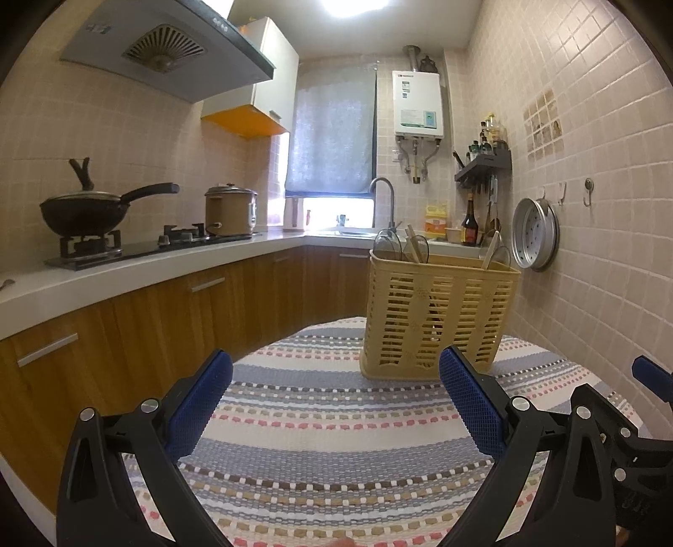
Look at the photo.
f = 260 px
The surface at 384,252 nearer to the lens than the surface at 351,153?
yes

Can you estimate how far the surface at 275,420 is from the surface at 470,290 (mm)?
247 millimetres

what depth is the surface at 406,440 at
Use mm.
201 millimetres

